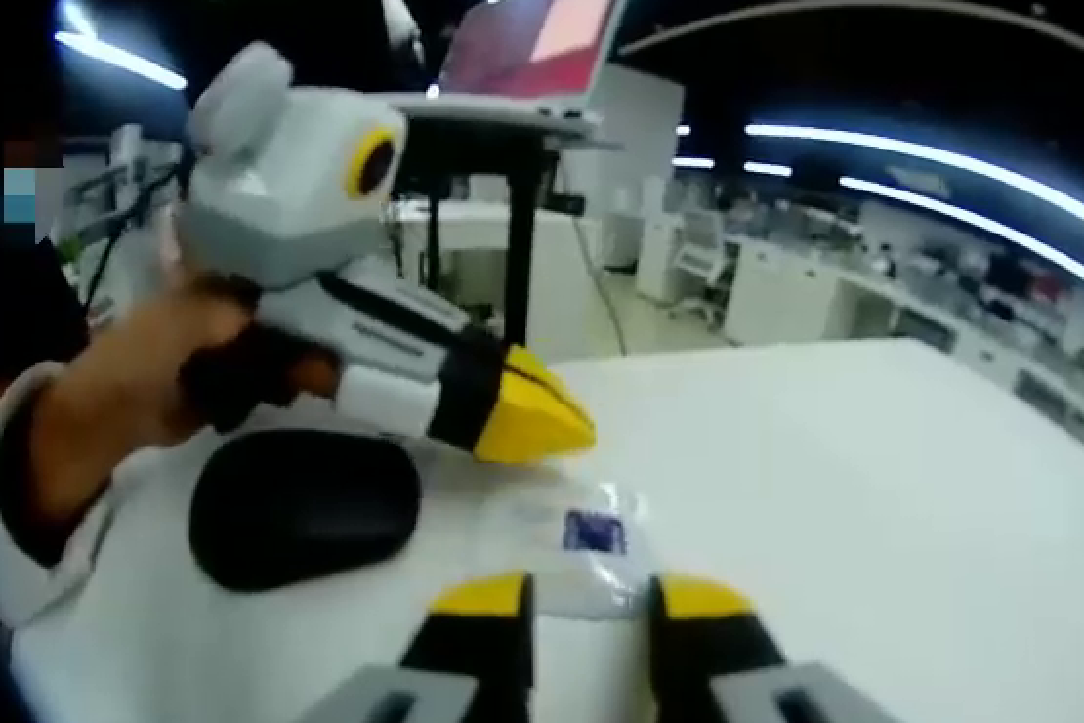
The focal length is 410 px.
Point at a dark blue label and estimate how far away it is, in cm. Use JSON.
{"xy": [594, 534], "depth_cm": 15.6}
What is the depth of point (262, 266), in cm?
9.0
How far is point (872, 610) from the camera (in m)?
0.123
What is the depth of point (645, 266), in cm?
350.5
